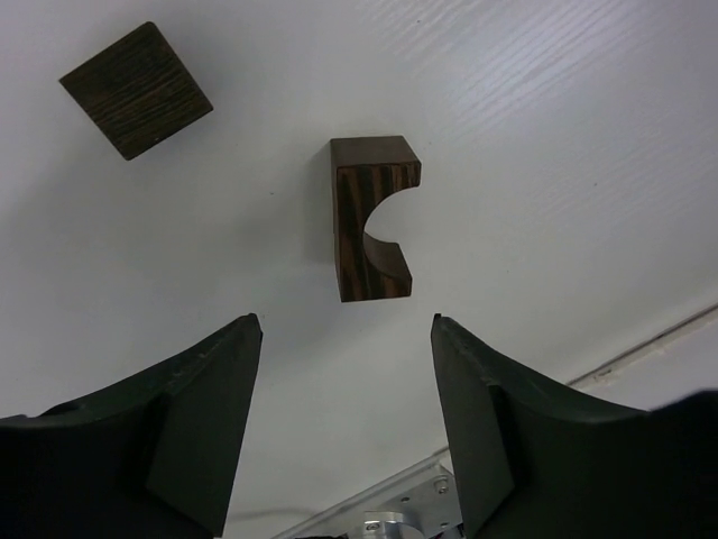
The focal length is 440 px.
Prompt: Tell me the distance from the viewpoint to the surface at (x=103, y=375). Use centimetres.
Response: Around 22.3 cm

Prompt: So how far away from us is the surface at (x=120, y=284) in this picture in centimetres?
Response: Around 19.5 cm

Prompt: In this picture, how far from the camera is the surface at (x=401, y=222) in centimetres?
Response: Around 19.7 cm

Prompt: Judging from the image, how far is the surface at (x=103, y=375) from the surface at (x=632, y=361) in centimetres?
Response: Around 30.1 cm

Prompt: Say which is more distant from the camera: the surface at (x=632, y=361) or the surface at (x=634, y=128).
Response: The surface at (x=632, y=361)

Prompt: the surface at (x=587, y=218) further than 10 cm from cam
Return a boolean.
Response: True

